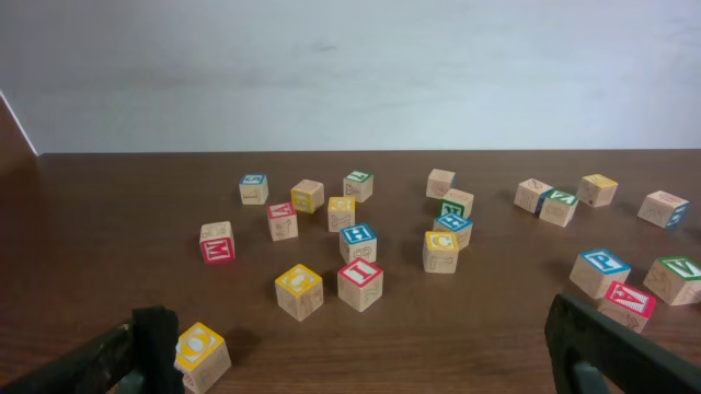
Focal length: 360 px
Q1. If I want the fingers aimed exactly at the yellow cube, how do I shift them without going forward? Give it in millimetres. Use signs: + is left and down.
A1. (+104, +134)

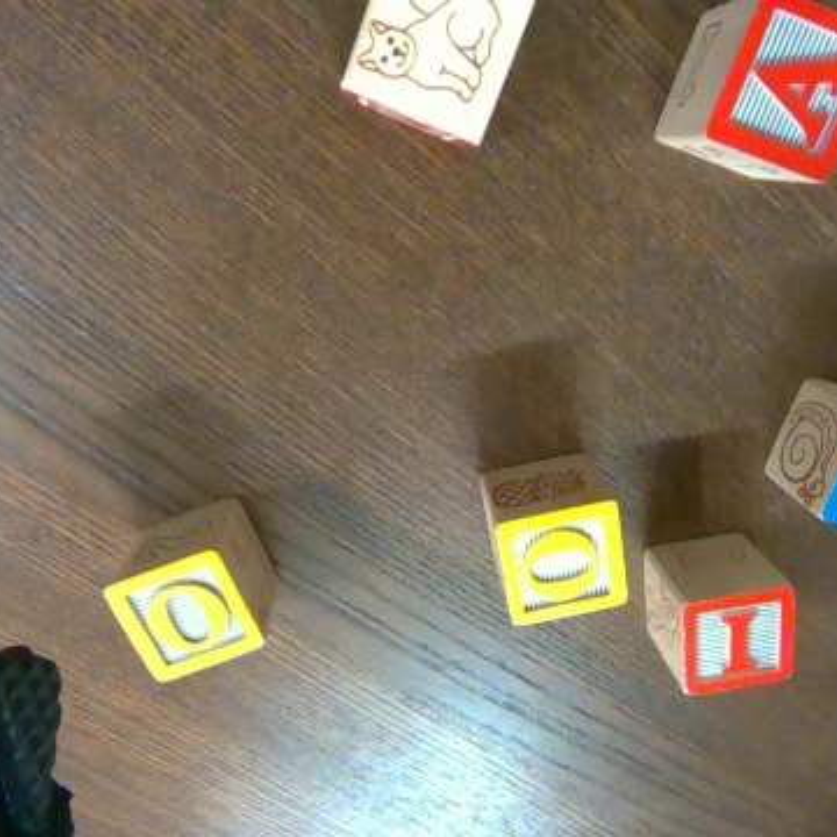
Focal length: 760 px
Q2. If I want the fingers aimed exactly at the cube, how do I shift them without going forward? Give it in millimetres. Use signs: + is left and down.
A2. (-77, -65)

